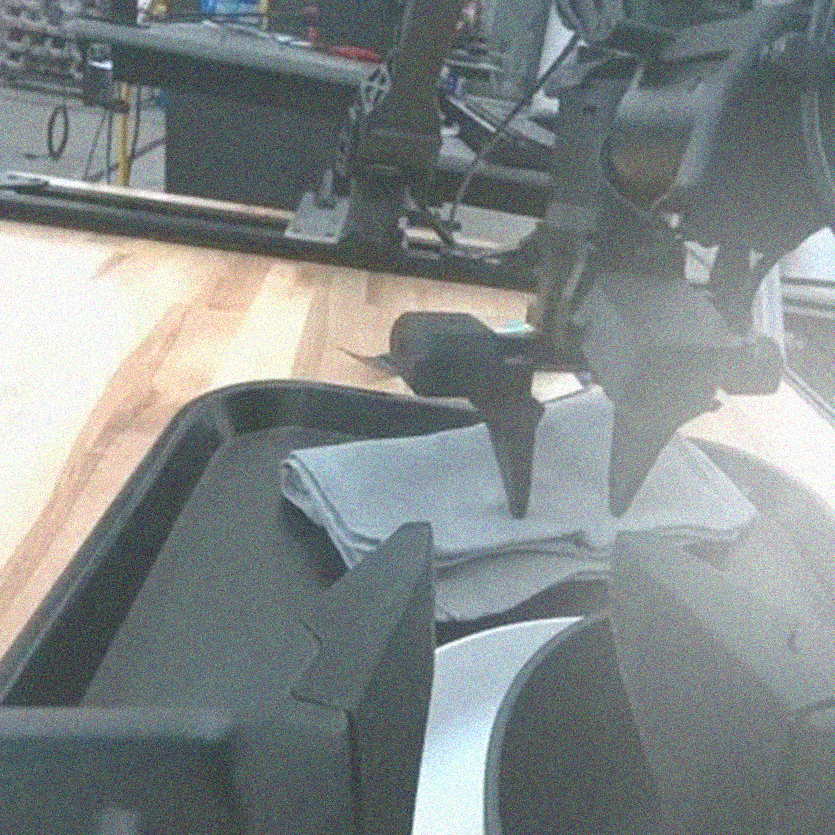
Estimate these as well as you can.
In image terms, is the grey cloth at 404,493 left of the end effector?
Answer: yes
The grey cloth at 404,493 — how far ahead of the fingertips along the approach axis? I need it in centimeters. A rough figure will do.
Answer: approx. 24 cm
